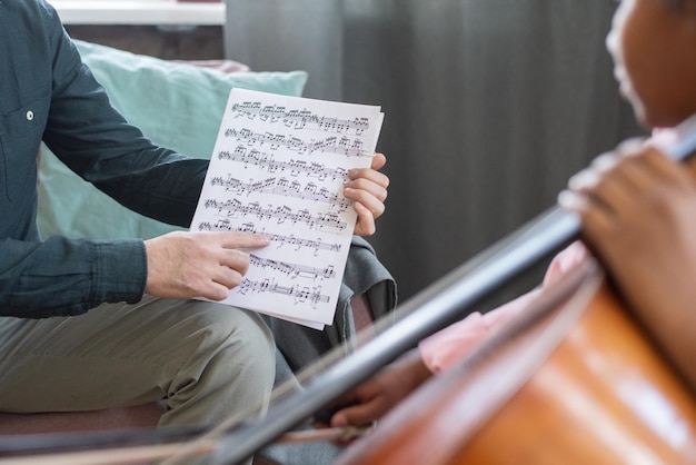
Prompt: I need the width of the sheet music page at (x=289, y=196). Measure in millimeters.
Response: About 185 millimeters.

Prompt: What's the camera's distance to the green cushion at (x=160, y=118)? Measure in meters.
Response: About 2.205 meters.

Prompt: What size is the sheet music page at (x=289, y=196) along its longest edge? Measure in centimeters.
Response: About 26.9 centimeters.

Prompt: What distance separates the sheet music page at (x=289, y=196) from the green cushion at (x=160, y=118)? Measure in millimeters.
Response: About 507 millimeters.

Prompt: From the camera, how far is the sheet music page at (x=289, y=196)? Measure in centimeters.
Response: About 176.4 centimeters.

